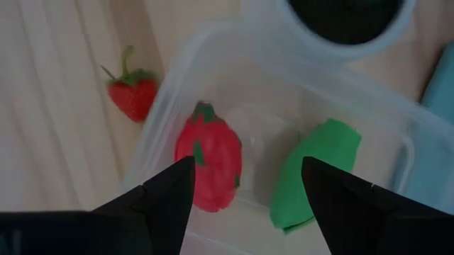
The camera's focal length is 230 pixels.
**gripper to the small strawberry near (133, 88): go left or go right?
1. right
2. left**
2

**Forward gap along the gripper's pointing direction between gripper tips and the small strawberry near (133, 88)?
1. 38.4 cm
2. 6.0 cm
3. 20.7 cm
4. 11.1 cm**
2

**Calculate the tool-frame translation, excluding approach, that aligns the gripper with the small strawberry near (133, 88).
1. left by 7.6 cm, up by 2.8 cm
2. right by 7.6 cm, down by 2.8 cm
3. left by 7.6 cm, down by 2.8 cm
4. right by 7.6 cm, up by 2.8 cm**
1

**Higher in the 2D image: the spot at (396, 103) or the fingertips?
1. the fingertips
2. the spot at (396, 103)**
2

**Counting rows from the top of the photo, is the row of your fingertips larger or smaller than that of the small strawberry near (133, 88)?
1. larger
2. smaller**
1

